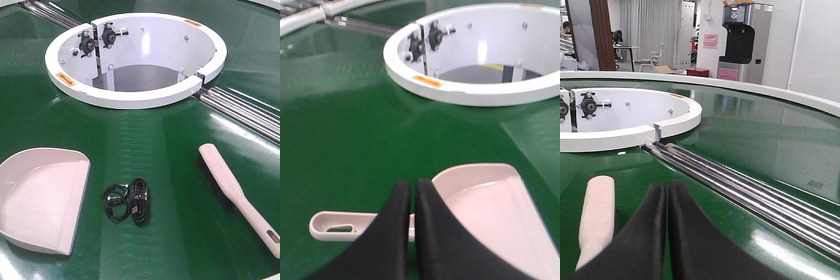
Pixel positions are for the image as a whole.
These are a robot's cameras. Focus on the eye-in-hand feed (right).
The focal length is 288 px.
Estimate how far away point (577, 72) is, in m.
1.624
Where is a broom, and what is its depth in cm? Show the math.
Position in the image: (598, 216)
Edges: (580, 221), (614, 224)
Apparent span = sqrt((614 - 580)^2 + (224 - 221)^2) = 34 px
Physical span: about 4.1 cm
Depth = focal length * physical span / apparent span = 288 * 4.1 / 34 = 34.7 cm
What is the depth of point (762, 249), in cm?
36.9
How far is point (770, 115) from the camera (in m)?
1.012
